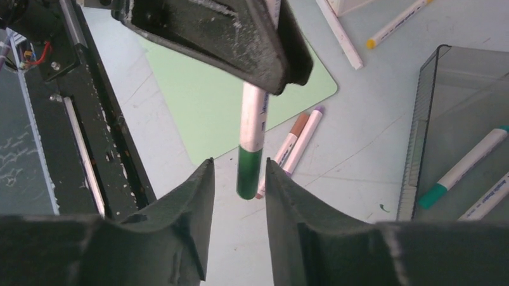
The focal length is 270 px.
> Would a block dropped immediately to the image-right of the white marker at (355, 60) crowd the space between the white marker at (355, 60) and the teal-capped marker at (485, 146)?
yes
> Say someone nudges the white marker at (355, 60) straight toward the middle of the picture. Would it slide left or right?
left
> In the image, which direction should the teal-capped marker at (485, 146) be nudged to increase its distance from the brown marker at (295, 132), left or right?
right
